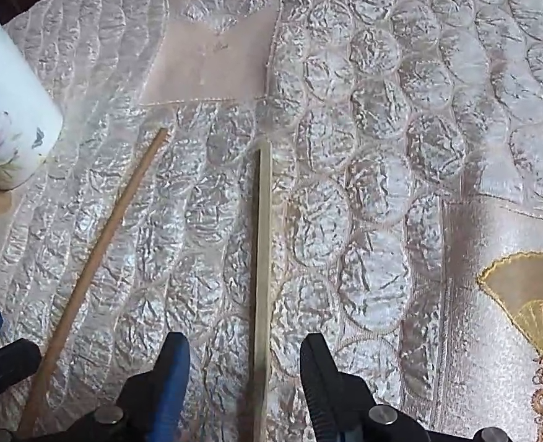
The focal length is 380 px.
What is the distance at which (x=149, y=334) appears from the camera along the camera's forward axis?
6.62 inches

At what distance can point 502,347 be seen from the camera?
4.81 inches

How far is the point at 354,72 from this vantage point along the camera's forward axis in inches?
8.14

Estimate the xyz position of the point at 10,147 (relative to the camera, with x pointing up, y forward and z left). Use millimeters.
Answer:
(59, 234, 195)

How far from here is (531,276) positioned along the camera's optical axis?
0.428ft

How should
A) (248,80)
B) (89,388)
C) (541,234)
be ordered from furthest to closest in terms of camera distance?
(248,80) > (89,388) > (541,234)

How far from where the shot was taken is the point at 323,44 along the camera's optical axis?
8.68 inches

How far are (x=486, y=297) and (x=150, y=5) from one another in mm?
319

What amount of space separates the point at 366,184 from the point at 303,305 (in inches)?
2.47

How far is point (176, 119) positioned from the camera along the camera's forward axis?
0.231 metres

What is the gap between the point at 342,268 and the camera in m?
0.158

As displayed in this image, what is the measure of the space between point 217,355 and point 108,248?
93 millimetres

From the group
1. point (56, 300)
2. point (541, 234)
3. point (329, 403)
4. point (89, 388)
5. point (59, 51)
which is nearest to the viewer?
point (329, 403)

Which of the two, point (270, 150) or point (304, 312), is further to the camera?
point (270, 150)

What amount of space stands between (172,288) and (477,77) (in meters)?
0.200

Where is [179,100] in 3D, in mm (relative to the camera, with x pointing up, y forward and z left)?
(80, 237, 59)

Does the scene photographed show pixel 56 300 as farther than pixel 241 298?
Yes

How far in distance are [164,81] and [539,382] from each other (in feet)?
0.915

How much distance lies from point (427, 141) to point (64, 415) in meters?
0.233

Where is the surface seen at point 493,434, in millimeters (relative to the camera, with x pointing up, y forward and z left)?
(-48, 67, -53)

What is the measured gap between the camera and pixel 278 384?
14.3 cm

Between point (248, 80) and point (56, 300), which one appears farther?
point (248, 80)

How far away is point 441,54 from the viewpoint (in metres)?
0.193
